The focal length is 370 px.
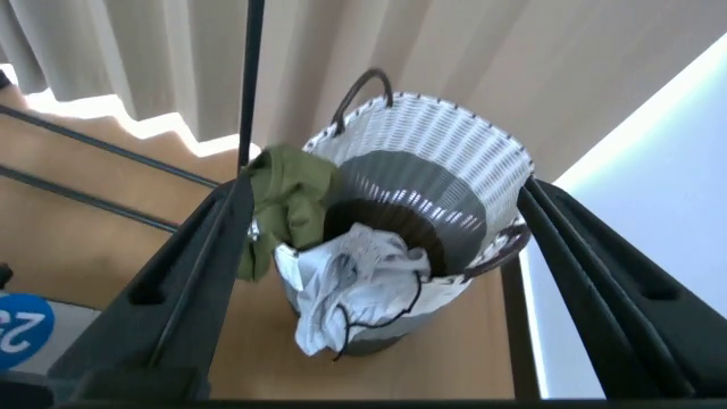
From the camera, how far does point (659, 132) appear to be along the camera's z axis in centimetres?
72.3

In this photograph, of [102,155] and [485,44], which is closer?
[485,44]

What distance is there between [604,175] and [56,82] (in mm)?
1323

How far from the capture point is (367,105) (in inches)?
24.66

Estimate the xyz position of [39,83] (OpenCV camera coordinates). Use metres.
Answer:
(-0.795, -0.301, 0.894)

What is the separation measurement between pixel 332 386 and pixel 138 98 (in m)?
0.84

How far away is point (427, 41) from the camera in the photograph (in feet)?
2.43

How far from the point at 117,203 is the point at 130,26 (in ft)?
1.29

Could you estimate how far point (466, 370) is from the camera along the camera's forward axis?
87.1 cm

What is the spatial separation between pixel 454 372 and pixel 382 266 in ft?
1.86

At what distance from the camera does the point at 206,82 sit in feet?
2.88

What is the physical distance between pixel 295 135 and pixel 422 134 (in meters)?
0.37

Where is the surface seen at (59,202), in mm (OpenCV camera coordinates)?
(-682, -8, 820)

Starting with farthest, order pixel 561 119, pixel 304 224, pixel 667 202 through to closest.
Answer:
pixel 561 119, pixel 667 202, pixel 304 224

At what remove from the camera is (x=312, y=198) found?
44.5 centimetres

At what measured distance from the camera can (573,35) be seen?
70.6 centimetres

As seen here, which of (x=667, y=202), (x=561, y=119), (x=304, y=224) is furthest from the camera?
(x=561, y=119)

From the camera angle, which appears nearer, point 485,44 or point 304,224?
point 304,224

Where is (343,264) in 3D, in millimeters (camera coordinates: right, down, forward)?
(-23, 67, 427)

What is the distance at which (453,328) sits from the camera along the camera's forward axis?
0.92 metres

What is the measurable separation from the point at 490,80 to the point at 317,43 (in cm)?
37.7

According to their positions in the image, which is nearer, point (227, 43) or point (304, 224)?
point (304, 224)

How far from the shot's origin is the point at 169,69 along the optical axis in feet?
2.76
